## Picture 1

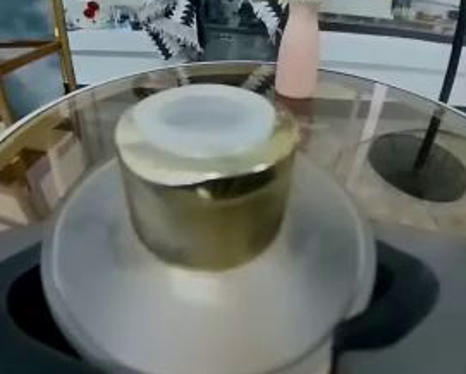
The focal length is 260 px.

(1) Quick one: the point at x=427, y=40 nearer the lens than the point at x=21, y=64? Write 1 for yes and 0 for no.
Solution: 0
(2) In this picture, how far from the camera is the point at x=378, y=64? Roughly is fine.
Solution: 106cm
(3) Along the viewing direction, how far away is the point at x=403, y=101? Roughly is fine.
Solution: 35cm
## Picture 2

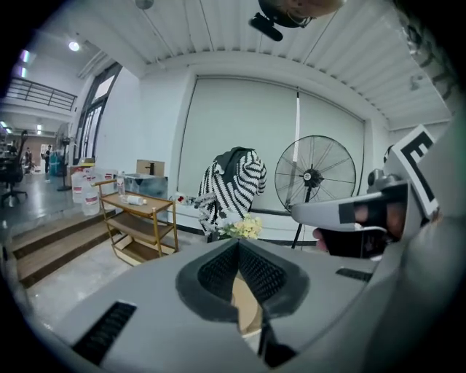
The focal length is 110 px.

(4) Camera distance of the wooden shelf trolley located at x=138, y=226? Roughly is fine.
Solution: 72cm
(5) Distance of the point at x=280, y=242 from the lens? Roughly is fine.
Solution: 142cm
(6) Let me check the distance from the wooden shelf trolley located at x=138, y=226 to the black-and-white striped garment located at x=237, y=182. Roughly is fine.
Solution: 93cm
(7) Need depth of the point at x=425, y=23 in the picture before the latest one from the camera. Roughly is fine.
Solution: 106cm
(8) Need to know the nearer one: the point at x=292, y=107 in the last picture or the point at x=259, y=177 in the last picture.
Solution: the point at x=259, y=177 in the last picture
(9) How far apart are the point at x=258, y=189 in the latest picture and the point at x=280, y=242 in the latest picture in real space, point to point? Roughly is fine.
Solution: 92cm
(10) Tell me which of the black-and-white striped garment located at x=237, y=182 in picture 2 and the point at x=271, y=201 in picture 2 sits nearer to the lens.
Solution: the black-and-white striped garment located at x=237, y=182 in picture 2
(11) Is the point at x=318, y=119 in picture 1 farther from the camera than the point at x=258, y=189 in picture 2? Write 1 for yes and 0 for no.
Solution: 0
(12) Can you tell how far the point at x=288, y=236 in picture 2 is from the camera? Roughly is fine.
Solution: 142cm
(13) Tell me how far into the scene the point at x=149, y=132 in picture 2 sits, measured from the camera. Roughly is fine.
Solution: 134cm
